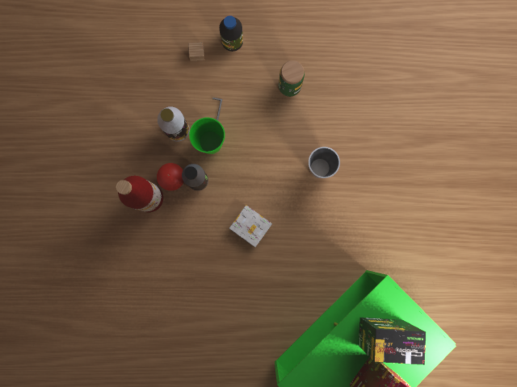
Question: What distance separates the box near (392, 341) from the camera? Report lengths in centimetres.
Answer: approximately 112 cm

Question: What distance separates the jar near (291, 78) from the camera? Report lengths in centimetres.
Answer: approximately 147 cm

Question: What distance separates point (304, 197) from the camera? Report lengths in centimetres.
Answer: approximately 158 cm

